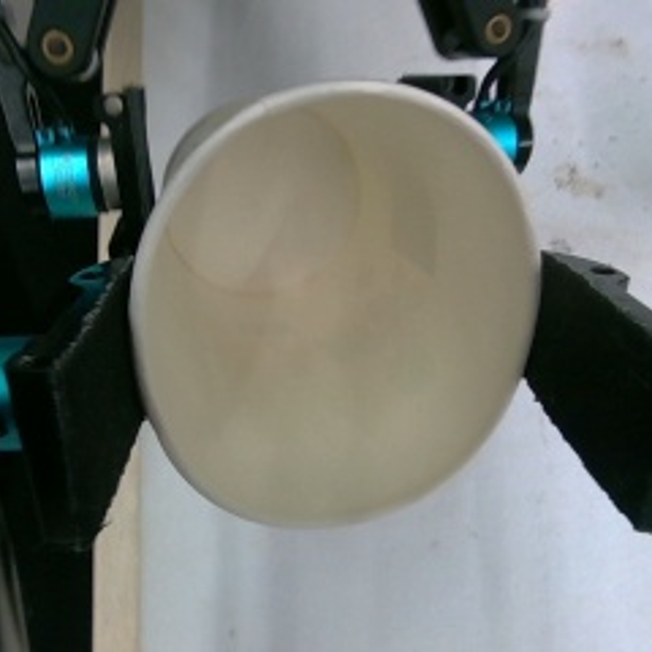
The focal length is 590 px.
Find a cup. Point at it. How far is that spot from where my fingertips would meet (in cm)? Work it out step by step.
Where the fingertips would meet: pixel (339, 370), depth ≈ 11.2 cm
Cup: pixel (335, 319), depth ≈ 13.1 cm
Ahead = object depth - fingertip depth = 13.1 - 11.2 = 1.9 cm
Right of the fingertips ≈ 0.1 cm
Down from the fingertips ≈ -1.0 cm
Total distance = √(ahead² + right² + down²) = √(1.9² + 0.1² + (-1.0)²) = 2.1 cm
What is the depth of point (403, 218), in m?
0.121
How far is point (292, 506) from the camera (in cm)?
9.8
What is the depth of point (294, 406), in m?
0.113
